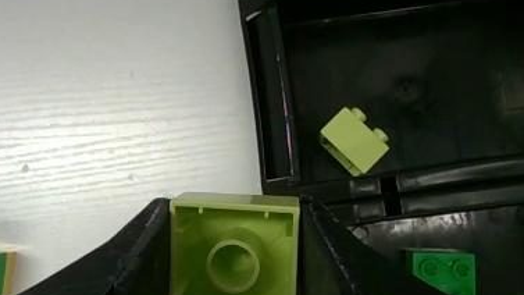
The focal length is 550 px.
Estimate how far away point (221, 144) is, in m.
0.321
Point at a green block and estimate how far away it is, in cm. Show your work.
Position in the image: (357, 146)
Edges: (333, 120), (377, 162)
Apparent size = sqrt((377 - 333)**2 + (162 - 120)**2) = 61 px
Real size ~ 3.1 cm
Depth = focal length * real size / apparent size = 550 * 3.1 / 61 = 28.0 cm
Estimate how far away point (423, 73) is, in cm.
31.5
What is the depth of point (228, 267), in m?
0.131
